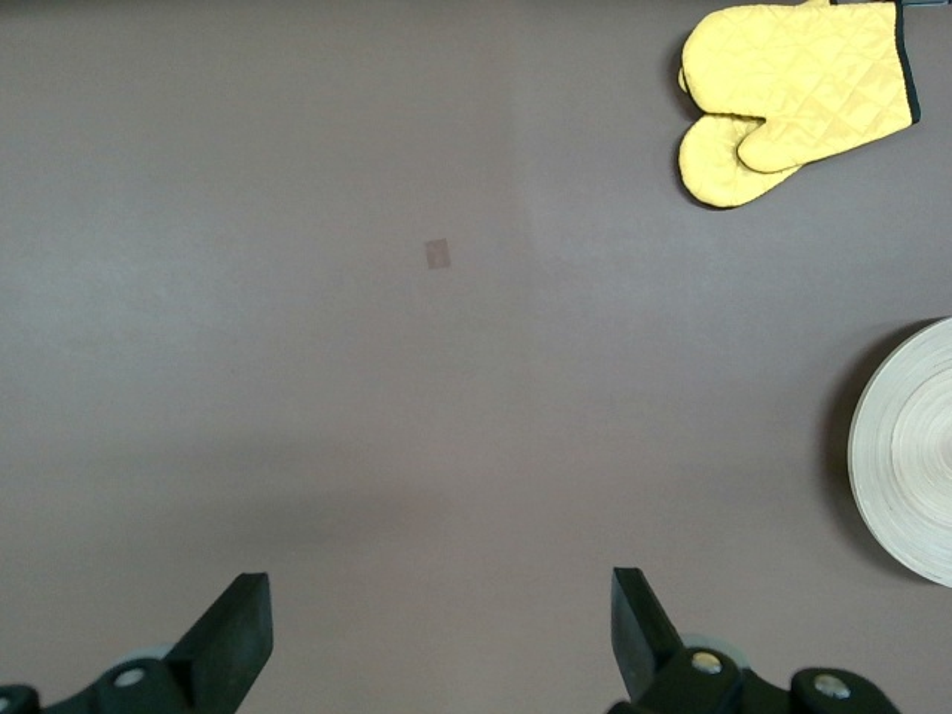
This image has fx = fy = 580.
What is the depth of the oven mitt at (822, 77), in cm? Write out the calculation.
Actual size ~ 22.2 cm
Edge pixels: (694, 100), (908, 62)
Apparent size = sqrt((908 - 694)**2 + (100 - 62)**2) = 217 px
Depth = focal length * actual size / apparent size = 580 * 22.2 / 217 = 59.3 cm
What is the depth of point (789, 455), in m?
0.627
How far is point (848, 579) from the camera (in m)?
0.636
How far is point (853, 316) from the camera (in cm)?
61.9
